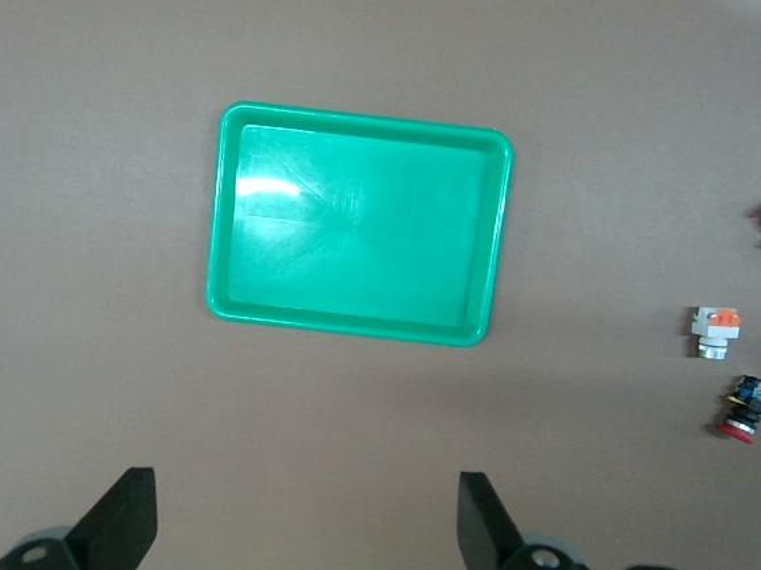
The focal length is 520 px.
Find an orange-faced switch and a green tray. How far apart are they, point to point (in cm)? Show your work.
Orange-faced switch: at (716, 330), depth: about 60.6 cm
Green tray: at (358, 223), depth: about 62.0 cm
Gap across the image: about 44.5 cm
Depth gap = 62.0 - 60.6 = 1.4 cm
Distance = sqrt(gap across the image^2 + depth gap^2) = sqrt(44.5^2 + 1.4^2) = 44.5 cm
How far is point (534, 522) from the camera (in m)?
0.674
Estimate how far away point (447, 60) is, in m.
0.594
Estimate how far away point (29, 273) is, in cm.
63.2
